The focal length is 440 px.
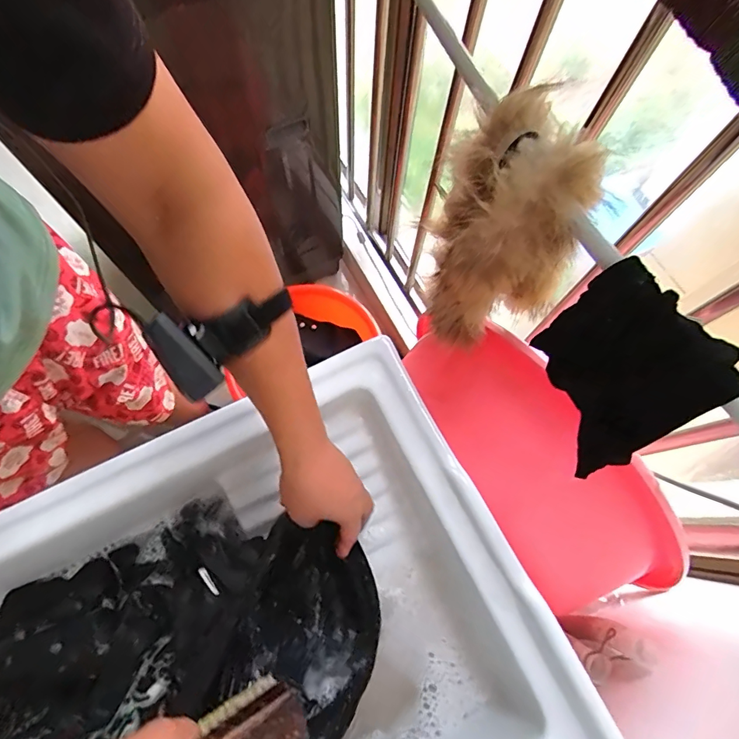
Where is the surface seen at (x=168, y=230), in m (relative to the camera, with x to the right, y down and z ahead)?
(-0.143, -0.099, 0.310)

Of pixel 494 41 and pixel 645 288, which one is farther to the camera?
pixel 494 41

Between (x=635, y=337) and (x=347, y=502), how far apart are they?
27.5 cm

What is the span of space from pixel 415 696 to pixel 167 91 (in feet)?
1.997

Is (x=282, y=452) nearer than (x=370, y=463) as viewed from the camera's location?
Yes

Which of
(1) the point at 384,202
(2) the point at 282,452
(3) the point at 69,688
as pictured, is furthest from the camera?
(1) the point at 384,202

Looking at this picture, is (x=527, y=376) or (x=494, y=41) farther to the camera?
(x=494, y=41)

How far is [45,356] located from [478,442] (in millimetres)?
549

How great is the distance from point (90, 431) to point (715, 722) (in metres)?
1.200

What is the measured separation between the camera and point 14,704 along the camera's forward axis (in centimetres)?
46.9

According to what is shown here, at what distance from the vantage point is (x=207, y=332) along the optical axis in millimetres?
345

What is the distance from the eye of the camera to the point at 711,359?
0.919 feet

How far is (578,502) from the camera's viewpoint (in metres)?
0.494

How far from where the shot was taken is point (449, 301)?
1.679 feet

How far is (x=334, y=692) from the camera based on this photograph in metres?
0.474

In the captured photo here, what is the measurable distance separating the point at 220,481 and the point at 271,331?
0.261 metres

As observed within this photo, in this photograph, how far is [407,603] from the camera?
0.513m

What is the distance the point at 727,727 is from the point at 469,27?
3.243ft

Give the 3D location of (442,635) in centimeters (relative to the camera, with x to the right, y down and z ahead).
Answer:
(8.5, 30.9, 50.6)

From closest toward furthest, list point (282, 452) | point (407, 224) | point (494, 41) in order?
point (282, 452), point (494, 41), point (407, 224)

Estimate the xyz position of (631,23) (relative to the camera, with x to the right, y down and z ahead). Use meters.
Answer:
(0.242, -0.320, 0.402)

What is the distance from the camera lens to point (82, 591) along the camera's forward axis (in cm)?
50.1

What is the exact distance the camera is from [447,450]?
0.489 meters
